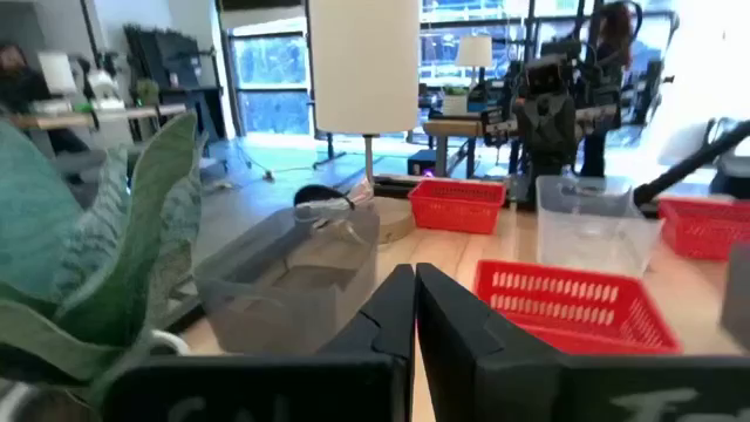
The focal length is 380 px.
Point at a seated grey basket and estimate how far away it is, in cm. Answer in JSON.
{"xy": [300, 274], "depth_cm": 49.0}
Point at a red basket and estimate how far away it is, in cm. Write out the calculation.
Location: (454, 205)
Edges: (412, 202), (499, 209)
Size in pixels = sqrt((499 - 412)^2 + (209 - 202)^2) = 87 px
True size: about 13.9 cm
Distance from the camera = focal length * true size / size in pixels = 380 * 13.9 / 87 = 60.7 cm
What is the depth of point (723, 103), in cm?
353.7
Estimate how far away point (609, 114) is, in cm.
52.2
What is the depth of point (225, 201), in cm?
373.7
